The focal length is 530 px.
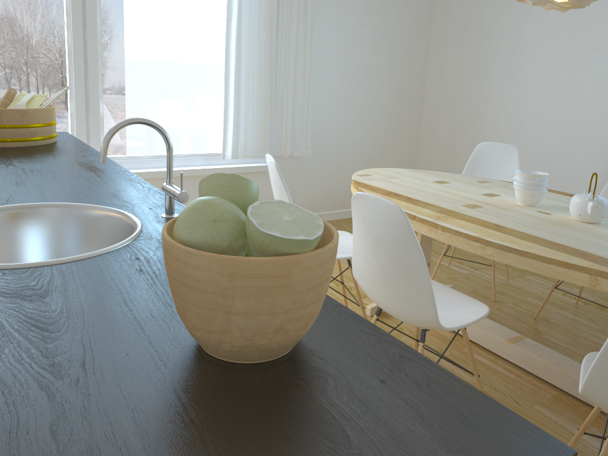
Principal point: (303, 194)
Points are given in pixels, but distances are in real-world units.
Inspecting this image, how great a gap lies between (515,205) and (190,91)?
2.43m

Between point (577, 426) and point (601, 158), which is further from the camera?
point (601, 158)

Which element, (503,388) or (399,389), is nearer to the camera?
(399,389)

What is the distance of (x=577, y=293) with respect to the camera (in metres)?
3.39

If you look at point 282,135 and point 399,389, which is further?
point 282,135

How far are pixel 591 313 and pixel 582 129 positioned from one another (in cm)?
144

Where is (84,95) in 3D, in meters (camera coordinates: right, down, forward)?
(-1.43, -0.64, 3.42)

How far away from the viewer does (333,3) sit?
4.26 m

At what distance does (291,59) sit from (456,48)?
5.34 ft

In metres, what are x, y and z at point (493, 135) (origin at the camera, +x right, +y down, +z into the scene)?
(1.61, -0.50, 4.46)

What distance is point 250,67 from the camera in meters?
3.87

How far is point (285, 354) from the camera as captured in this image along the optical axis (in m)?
0.62

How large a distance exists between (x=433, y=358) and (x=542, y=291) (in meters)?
1.29

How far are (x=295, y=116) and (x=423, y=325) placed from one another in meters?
2.72

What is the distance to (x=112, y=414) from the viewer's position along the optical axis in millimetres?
493

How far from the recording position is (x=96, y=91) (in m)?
3.46

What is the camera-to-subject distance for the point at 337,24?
4328mm

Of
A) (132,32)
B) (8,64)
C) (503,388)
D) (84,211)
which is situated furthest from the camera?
(132,32)

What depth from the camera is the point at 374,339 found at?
0.66 m

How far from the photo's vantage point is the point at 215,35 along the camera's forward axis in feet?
12.7

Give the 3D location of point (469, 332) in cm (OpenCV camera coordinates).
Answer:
(84, 70, 265)

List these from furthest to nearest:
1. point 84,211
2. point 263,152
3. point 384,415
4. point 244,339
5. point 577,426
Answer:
point 263,152, point 577,426, point 84,211, point 244,339, point 384,415

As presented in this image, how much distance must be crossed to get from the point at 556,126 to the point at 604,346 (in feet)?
10.2
